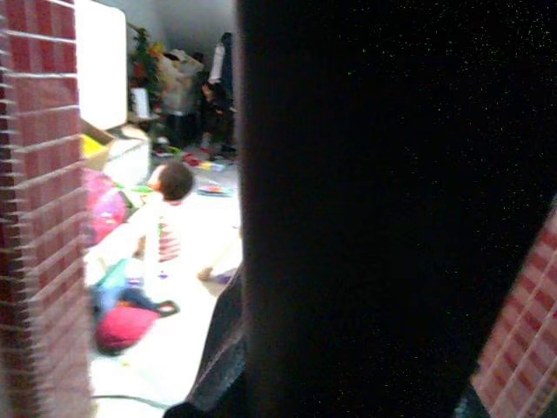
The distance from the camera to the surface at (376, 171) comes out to 6.0 cm.
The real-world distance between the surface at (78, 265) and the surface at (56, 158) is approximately 23.0 cm.
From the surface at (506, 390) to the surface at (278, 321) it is 79.4 cm.
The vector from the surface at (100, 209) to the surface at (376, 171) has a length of 89.9 cm.
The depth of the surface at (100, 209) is 84.1 cm.
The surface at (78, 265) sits 66.8 cm from the camera.
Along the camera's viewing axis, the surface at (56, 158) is 54.1 cm out.
